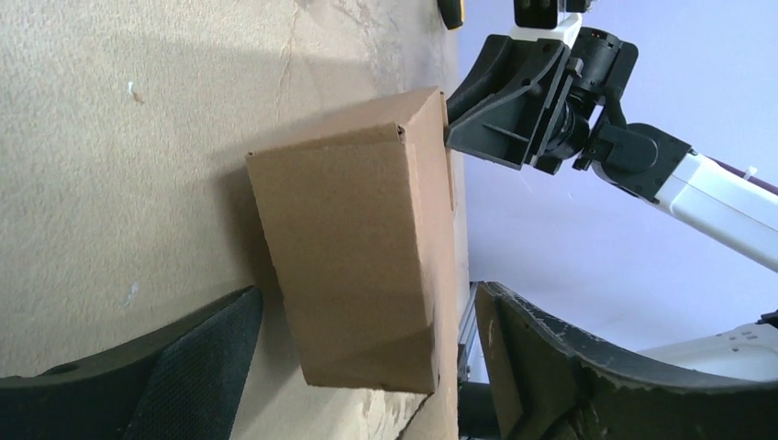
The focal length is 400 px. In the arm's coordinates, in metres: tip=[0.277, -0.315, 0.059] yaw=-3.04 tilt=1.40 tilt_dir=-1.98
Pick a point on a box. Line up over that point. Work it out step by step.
Box: pixel (352, 182)
Going straight down, the gripper lands at: (374, 287)
Gap right in the image ≈ -0.035 m
Gap up in the image ≈ 0.029 m
Image right, in the arm's axes = (cos(yaw), sin(yaw)) = (cos(-3.04), sin(-3.04)) = (-0.995, -0.101)
Image up, in the arm's axes = (-sin(yaw), cos(yaw)) = (0.101, -0.995)
Move = gap right * image right + gap up * image up = -0.035 * (-0.995, -0.101) + 0.029 * (0.101, -0.995) = (0.038, -0.025) m
New position = tip + move = (0.277, -0.315) + (0.038, -0.025) = (0.315, -0.340) m
Distance to move = sqrt(0.038^2 + (-0.025)^2) = 0.045 m
Already lined up (within 0.02 m)? 0.045 >= 0.02, so no
